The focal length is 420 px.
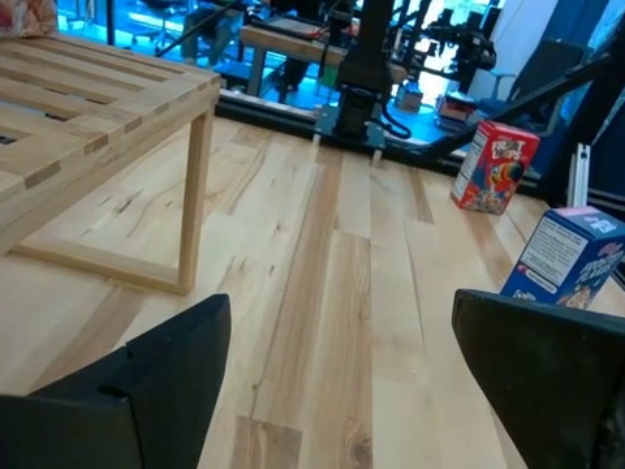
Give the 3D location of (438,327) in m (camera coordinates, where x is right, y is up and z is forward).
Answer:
(0.113, -0.084, 0.382)

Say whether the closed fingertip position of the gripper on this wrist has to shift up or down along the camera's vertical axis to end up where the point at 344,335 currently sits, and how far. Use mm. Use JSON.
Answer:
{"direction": "down", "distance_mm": 62}

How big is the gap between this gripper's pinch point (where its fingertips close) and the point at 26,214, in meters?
0.094

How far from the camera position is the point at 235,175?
0.557m

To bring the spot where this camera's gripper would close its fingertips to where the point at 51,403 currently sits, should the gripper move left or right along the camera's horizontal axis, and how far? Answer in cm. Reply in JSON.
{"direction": "left", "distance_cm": 3.5}

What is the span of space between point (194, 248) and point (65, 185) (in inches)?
7.54

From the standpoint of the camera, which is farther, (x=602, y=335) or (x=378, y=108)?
(x=378, y=108)

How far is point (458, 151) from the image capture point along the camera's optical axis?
0.785 metres

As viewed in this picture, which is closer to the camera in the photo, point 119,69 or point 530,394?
point 530,394

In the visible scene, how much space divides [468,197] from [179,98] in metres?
0.528

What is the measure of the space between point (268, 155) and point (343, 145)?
169 millimetres

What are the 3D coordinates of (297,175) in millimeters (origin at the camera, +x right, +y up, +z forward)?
(-22, 85, 610)

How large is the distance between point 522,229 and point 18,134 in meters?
0.646

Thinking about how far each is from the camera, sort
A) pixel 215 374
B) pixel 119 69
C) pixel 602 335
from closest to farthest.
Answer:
pixel 602 335 < pixel 215 374 < pixel 119 69

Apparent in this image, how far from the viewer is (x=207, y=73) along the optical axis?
0.858 feet

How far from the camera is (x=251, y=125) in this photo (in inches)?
29.87

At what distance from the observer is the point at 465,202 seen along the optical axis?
64.7cm

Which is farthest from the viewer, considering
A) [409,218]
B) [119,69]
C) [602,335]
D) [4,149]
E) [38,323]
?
[409,218]

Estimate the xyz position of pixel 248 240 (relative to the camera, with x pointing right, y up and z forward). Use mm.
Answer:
(-66, -6, 430)

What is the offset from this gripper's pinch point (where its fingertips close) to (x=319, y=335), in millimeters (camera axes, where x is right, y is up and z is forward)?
(-2, -60, 226)

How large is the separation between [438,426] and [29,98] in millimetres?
297

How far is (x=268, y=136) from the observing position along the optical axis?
2.398 ft

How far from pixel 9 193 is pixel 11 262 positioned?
0.265m

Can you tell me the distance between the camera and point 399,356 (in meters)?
0.337

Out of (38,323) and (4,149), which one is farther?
(38,323)

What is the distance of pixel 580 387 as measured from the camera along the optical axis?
0.064m

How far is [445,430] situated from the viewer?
0.286 metres
